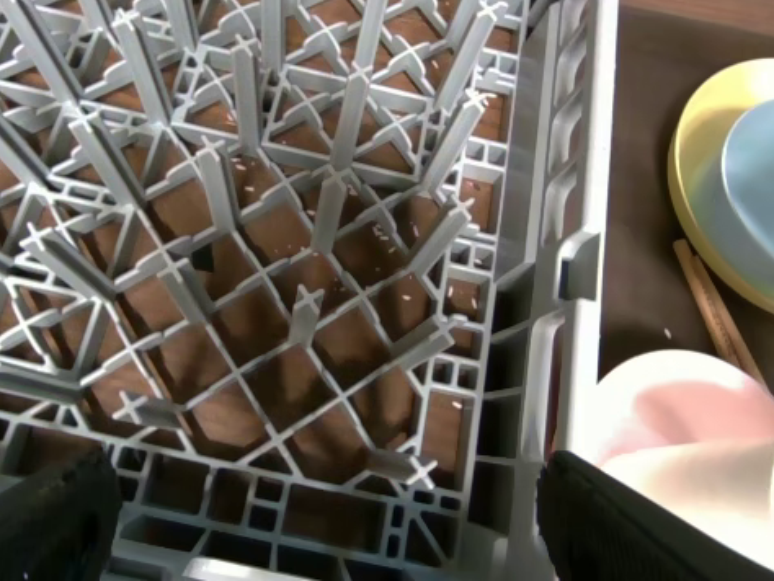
How far would my fingertips travel in a straight line to get to the yellow plate @ (x=765, y=80)? [m] 0.428 meters.
